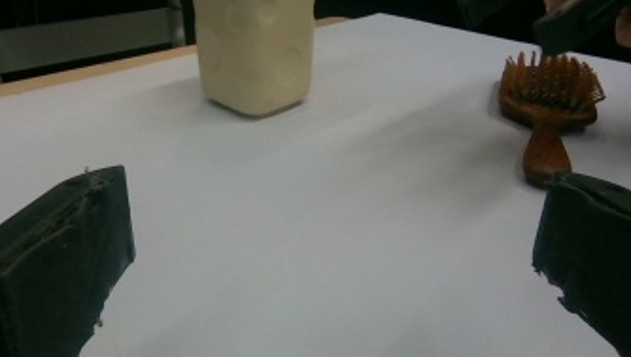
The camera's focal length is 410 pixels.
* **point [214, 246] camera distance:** 22 centimeters
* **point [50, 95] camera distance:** 37 centimeters
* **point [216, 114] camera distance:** 35 centimeters
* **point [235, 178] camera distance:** 27 centimeters
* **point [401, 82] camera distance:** 45 centimeters
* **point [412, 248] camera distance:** 23 centimeters
